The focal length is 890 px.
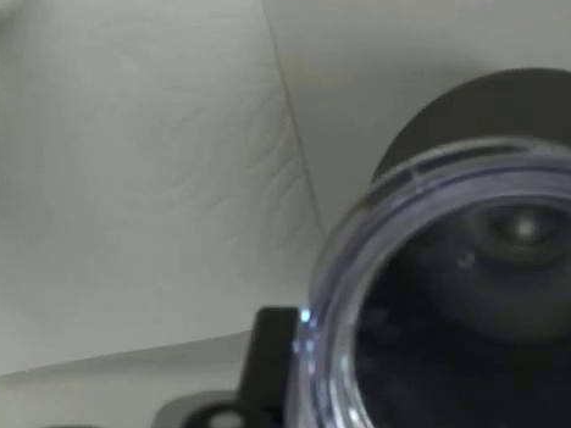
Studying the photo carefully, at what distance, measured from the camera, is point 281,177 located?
28.6 centimetres

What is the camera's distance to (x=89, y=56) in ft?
0.943

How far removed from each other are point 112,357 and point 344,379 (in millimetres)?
175

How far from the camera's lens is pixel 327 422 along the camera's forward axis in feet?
0.546

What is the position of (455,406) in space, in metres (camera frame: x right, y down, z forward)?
(0.034, 0.039, 0.176)

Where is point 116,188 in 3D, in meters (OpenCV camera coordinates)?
(-0.055, -0.008, 0.299)

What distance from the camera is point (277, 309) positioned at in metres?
0.155

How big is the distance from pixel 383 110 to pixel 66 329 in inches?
5.43

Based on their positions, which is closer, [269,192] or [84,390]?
[269,192]

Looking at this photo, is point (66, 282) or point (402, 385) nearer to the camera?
point (402, 385)

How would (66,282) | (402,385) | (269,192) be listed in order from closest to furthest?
(402,385)
(269,192)
(66,282)

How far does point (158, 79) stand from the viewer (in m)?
0.285

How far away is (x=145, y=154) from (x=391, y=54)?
0.280ft

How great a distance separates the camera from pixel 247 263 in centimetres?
29.8

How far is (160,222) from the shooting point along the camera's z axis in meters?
0.300

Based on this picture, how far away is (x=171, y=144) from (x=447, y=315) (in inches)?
5.39

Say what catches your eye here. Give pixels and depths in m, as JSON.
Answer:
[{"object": "lid", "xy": [528, 351], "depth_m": 0.181}]

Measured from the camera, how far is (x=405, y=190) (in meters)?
0.155
